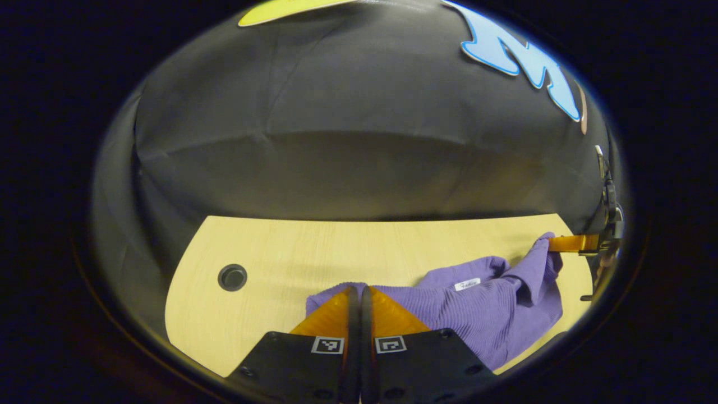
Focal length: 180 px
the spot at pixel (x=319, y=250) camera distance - 0.267 m.
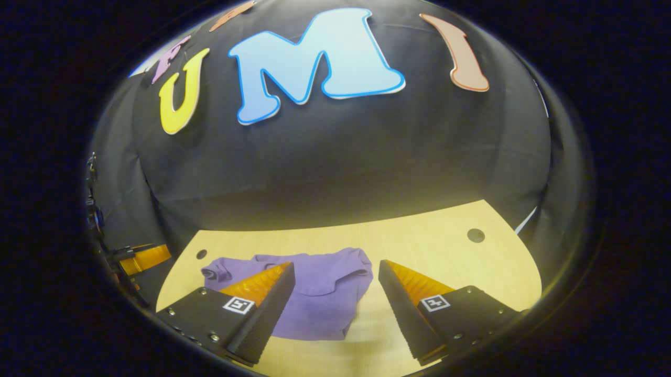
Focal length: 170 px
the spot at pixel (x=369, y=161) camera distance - 0.362 m.
